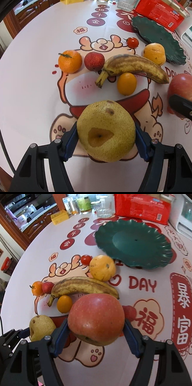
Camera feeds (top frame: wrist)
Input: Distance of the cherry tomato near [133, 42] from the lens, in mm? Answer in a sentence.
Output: Seen from the camera, the cherry tomato near [133, 42] lies at a depth of 168 mm.
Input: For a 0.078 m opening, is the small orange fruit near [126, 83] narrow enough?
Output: Yes
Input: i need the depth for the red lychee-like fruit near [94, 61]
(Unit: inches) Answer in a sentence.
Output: Seen from the camera, the red lychee-like fruit near [94, 61] lies at a depth of 4.9 in.
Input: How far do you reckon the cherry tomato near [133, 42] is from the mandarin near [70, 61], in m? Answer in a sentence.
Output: Taking depth into account, the cherry tomato near [133, 42] and the mandarin near [70, 61] are 0.145 m apart.
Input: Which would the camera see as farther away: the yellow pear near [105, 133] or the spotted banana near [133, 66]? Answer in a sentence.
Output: Given the yellow pear near [105, 133] and the spotted banana near [133, 66], the farther one from the lens is the spotted banana.
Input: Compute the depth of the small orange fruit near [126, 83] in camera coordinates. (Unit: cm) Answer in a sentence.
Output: The camera is separated from the small orange fruit near [126, 83] by 13.2 cm.
